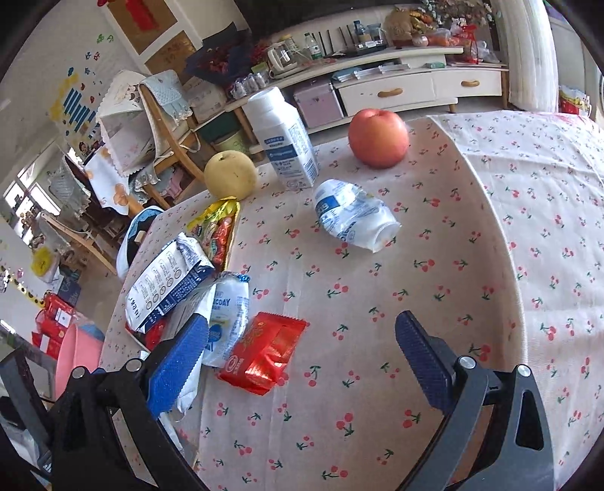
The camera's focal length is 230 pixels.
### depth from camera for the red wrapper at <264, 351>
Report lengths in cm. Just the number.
16.4

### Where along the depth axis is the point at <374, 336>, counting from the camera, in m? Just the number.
0.159

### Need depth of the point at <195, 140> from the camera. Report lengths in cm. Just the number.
132.2

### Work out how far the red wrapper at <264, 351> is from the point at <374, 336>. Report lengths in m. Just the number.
0.084

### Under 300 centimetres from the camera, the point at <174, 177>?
yes

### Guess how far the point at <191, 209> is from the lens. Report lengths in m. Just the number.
0.411

